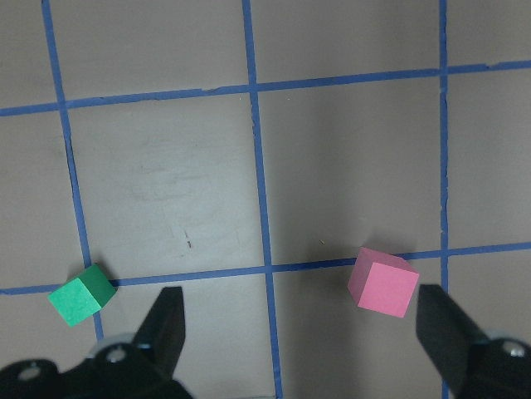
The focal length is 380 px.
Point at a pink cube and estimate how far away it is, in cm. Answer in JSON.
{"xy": [382, 283], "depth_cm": 46.7}
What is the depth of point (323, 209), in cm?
50.9
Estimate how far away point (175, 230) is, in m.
0.51
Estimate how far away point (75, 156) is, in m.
0.50
